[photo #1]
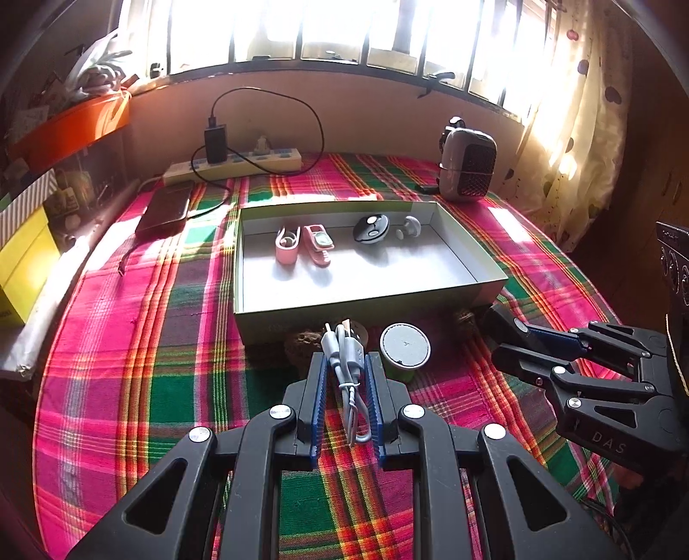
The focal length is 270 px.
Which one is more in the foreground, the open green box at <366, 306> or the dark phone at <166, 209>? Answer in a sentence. It looks like the open green box is nearer.
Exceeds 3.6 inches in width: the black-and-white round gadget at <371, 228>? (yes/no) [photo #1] no
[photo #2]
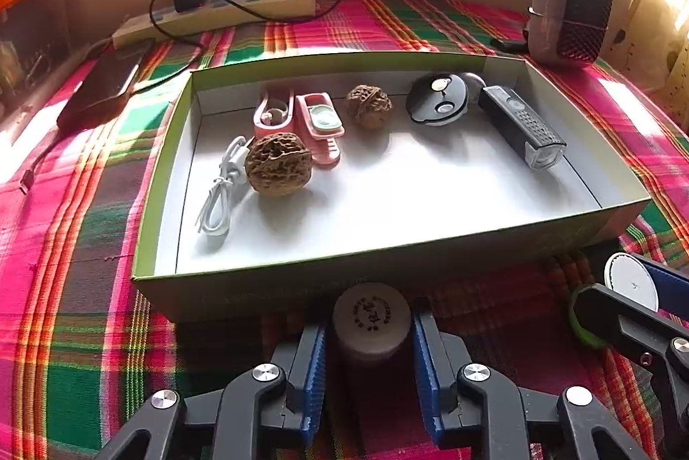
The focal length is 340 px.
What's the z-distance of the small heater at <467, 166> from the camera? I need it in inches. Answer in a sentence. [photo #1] The camera is 14.3 inches from the small heater at <467, 166>.
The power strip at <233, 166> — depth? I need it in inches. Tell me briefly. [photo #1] Approximately 15.3 inches.
